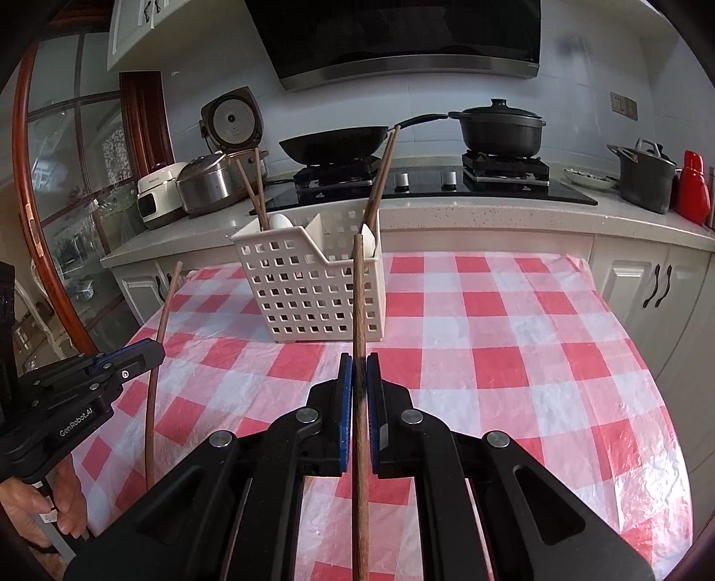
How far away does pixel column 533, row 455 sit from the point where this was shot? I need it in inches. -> From where the picture was taken, pixel column 533, row 455 is about 6.6in away.
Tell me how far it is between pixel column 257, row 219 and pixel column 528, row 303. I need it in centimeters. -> The vector from pixel column 257, row 219 to pixel column 528, row 303 has a length of 37.7cm.
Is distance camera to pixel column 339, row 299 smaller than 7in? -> no
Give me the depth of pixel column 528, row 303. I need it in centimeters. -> Pixel column 528, row 303 lies at roughly 33.2cm from the camera.
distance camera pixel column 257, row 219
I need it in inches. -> The distance between the lens and pixel column 257, row 219 is 12.4in.
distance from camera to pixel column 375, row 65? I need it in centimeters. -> Along the camera's viewing axis, pixel column 375, row 65 is 67.9cm out.
